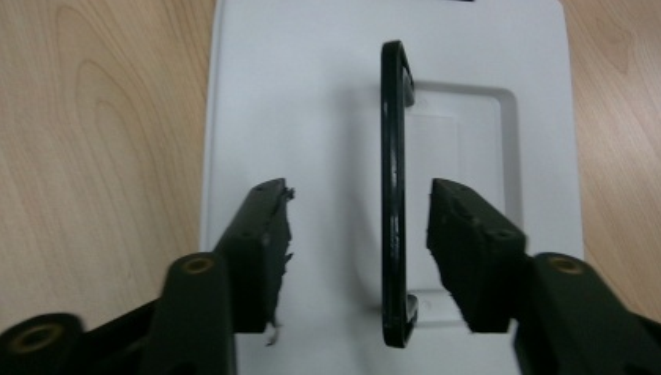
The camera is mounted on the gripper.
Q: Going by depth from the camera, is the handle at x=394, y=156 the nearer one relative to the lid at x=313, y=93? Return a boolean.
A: true
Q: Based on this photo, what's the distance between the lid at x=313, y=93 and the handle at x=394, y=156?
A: 0.061 m
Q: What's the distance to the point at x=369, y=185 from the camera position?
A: 0.155 m
